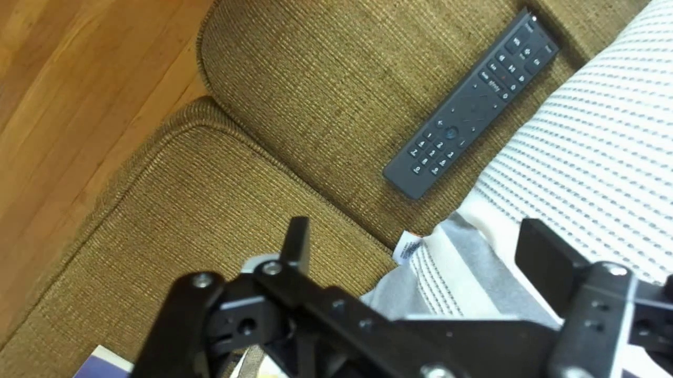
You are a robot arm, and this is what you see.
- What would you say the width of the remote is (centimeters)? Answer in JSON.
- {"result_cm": 4.3}
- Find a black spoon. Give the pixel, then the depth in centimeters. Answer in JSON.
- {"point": null, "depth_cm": null}
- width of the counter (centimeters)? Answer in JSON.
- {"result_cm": null}
